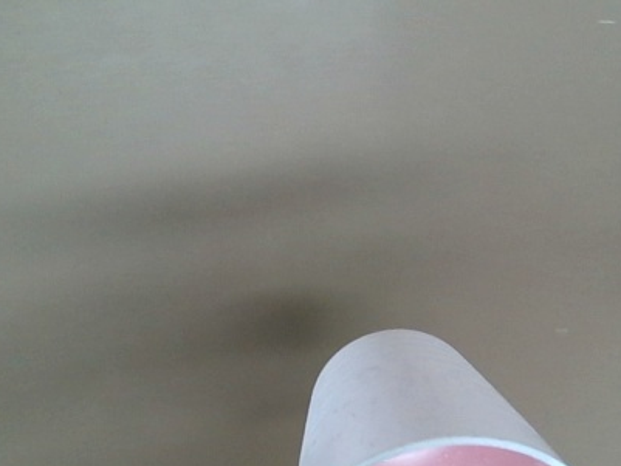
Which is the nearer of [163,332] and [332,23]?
[332,23]

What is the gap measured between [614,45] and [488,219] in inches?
5.06

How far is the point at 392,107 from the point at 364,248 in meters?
0.087

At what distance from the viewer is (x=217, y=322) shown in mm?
376

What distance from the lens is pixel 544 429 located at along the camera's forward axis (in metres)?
0.426

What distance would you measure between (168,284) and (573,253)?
0.266 metres

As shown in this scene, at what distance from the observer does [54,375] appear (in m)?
0.369

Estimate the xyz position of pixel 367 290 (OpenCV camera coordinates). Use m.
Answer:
(0.037, 0.037, 0.384)

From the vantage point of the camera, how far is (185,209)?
359mm

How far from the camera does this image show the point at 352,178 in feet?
1.206

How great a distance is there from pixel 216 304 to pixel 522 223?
0.204m

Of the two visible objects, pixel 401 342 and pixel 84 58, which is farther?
pixel 84 58

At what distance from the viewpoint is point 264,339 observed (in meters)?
0.382

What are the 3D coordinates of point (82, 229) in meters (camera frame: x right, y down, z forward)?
(-0.131, -0.001, 0.353)

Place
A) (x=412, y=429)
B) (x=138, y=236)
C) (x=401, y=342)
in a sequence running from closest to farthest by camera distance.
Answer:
(x=412, y=429) < (x=401, y=342) < (x=138, y=236)

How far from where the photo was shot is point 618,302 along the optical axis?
41.1 cm

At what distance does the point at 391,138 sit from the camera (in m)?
0.365

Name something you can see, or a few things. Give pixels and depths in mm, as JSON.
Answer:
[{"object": "pink cup", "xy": [408, 409], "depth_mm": 139}]
